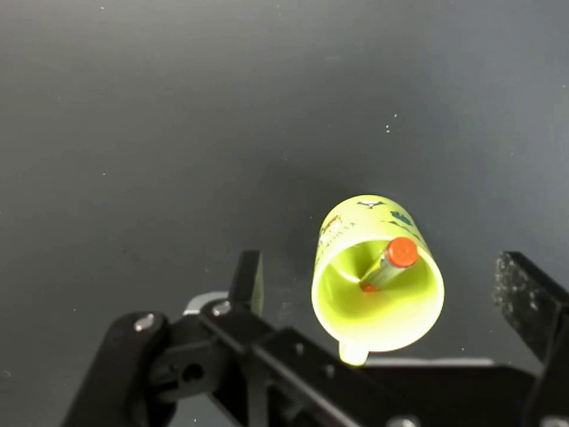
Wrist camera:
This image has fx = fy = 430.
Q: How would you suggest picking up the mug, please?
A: Please grip it gently by its outer sides and keep it steady so that nothing inside falls out.
Q: what depth is pixel (269, 321) at
Measure in cm.
A: 42.0 cm
Q: What's the z-distance of pixel (239, 217) from the camera, in cm?
A: 38.7 cm
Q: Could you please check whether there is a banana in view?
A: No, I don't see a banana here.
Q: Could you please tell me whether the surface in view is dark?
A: Yes, it is dark.
